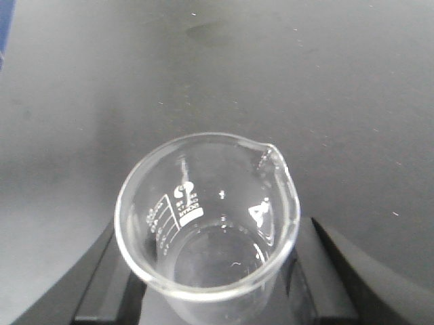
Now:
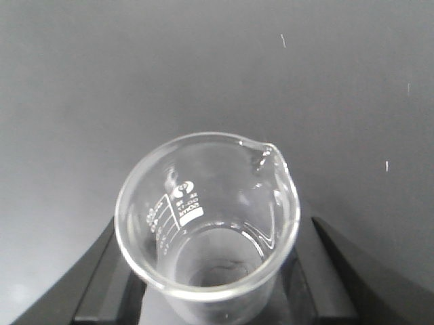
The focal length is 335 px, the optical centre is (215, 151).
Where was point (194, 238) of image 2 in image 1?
moved
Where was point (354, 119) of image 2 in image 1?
out of view
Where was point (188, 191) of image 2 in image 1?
moved
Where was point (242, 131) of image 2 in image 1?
hidden
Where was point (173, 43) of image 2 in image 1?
[310, 195]
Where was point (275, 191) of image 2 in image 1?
moved
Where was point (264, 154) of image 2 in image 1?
moved
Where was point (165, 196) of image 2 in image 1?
moved
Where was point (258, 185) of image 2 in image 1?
moved
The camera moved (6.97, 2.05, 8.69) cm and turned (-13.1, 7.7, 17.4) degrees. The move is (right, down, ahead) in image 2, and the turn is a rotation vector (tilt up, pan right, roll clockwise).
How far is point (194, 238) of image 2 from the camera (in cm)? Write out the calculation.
Same point in image 1: it moved, so can't triangulate
Depth ~ 13.8 cm
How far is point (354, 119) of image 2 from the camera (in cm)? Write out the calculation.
Same point in image 1: out of view, so can't triangulate
Depth ~ 18.7 cm
